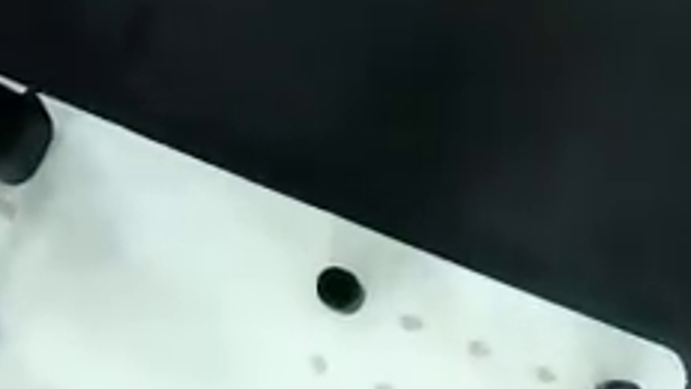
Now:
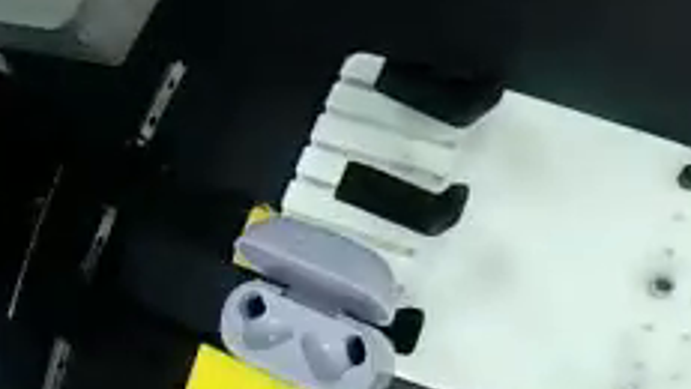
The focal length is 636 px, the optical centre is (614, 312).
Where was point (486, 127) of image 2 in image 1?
[49, 183]
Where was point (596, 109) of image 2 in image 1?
[219, 147]
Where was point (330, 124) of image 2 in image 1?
out of view
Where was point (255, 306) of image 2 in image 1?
out of view
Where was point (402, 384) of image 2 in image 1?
out of view
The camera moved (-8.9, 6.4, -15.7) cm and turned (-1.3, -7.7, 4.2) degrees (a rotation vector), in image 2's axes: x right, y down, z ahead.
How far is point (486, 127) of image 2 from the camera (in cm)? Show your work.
In image 1: (49, 183)
Lens distortion: too large to triangulate
Depth ≈ 31.2 cm
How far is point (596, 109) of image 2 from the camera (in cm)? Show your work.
In image 1: (219, 147)
Lens distortion: too large to triangulate
Depth ≈ 32.8 cm
